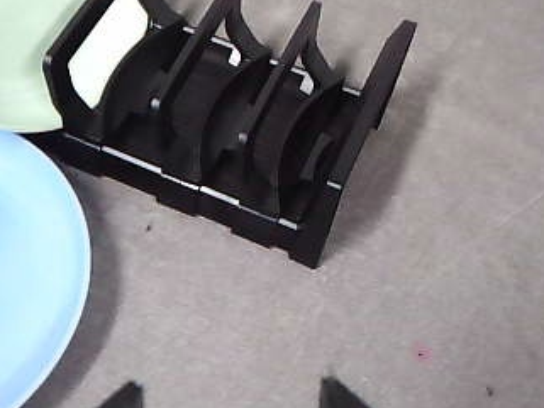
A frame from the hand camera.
The surface at column 111, row 188 sits 426mm from the camera.
Relative to the camera, the surface at column 500, row 227 sits at a depth of 440mm.
In the real scene, the surface at column 111, row 188 and the surface at column 449, row 65 are separated by 233mm, point to point.
Out of the surface at column 449, row 65 and the surface at column 212, row 170, the one further from the camera is the surface at column 449, row 65.
The surface at column 200, row 308 appears at a camera distance of 394mm.
The surface at column 455, row 356 sits 396mm from the camera.
